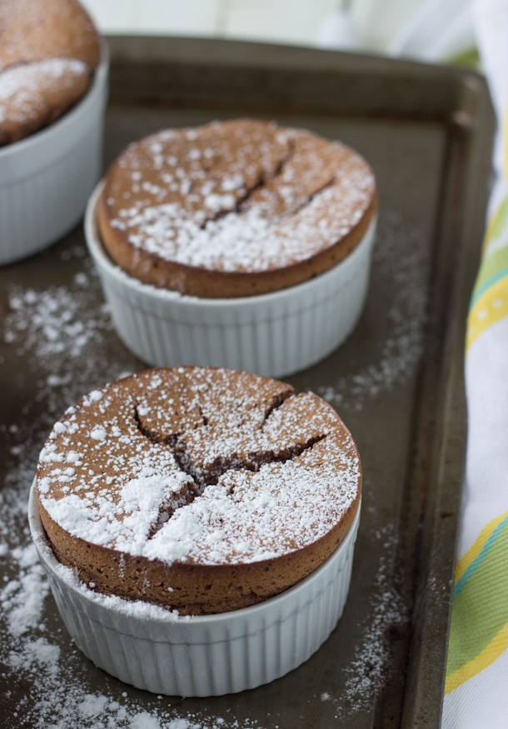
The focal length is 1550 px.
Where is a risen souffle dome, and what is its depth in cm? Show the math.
Pixel: (197, 487)
Edges: (40, 492), (360, 480)
Size in the image = sqrt((360 - 40)^2 + (492 - 480)^2) = 320 px
Real size ≈ 8.9 cm
Distance from the camera = focal length * real size / size in the image = 1550 * 8.9 / 320 = 43.1 cm
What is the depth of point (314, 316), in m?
0.52
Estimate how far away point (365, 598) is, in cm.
46.3
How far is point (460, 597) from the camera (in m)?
0.45
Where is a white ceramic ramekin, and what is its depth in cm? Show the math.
Pixel: (199, 639)
Edges: (67, 626), (331, 629)
Size in the image = sqrt((331 - 67)^2 + (629 - 626)^2) = 264 px
Real size ≈ 7.3 cm
Distance from the camera = focal length * real size / size in the image = 1550 * 7.3 / 264 = 42.9 cm
